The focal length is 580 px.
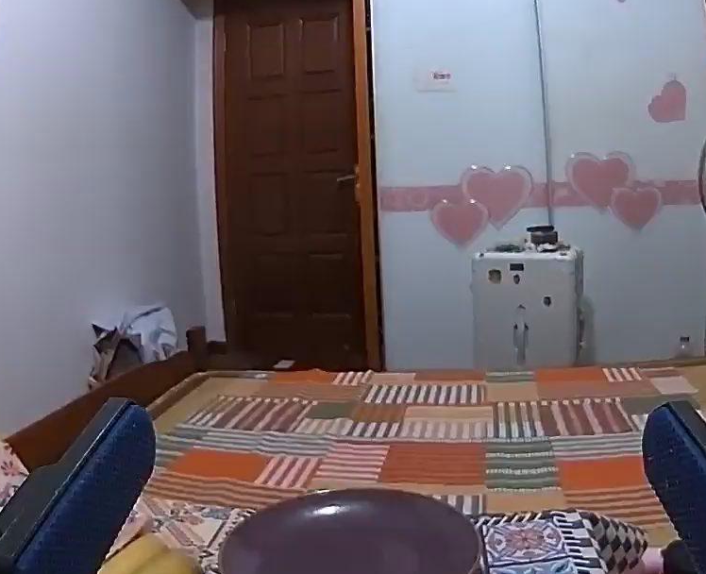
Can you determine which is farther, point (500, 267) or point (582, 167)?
point (582, 167)

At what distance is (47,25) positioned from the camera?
68.05 inches

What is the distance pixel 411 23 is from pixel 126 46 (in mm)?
1245

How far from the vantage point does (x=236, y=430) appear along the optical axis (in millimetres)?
1202

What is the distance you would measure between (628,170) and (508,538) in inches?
80.23

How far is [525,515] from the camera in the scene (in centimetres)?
47.0

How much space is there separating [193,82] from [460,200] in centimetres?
167.6

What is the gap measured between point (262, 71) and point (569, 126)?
1.651 metres

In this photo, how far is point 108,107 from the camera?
7.152ft

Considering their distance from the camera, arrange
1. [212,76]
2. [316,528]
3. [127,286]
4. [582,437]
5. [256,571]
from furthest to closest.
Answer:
[212,76] → [127,286] → [582,437] → [316,528] → [256,571]

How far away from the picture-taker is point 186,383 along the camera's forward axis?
152.9 centimetres

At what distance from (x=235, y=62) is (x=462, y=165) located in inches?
58.49

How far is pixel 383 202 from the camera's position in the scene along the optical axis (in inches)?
91.99

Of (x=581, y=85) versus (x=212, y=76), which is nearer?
(x=581, y=85)

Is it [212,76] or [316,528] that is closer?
[316,528]

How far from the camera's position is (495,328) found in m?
1.949

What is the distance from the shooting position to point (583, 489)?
0.836 m

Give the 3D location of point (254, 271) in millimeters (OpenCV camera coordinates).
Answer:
(-528, -80, 3103)

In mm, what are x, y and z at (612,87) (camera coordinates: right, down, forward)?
(1030, -790, 2073)

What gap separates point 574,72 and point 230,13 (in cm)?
189.8

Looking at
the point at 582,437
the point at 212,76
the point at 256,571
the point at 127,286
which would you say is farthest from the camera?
the point at 212,76

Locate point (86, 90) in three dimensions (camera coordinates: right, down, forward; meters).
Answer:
(-1.050, -0.742, 2.013)

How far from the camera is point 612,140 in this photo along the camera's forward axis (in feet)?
6.906
